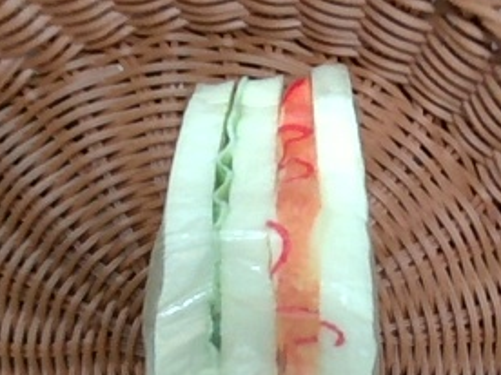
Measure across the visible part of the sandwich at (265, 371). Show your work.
Physical span ≈ 4.7 cm
Edges: (147, 371), (378, 372)
Span in the image = √((378 - 147)² + (372 - 371)²) = 231 px
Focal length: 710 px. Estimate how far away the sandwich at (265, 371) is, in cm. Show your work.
Depth = focal length · physical span / span in the image = 710 · 4.7 / 231 = 14.4 cm
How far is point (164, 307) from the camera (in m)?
0.146
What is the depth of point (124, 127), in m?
0.232
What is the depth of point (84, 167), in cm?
23.5
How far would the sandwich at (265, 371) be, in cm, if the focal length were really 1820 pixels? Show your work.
Depth = focal length · physical span / span in the image = 1820 · 4.7 / 231 = 37.0 cm
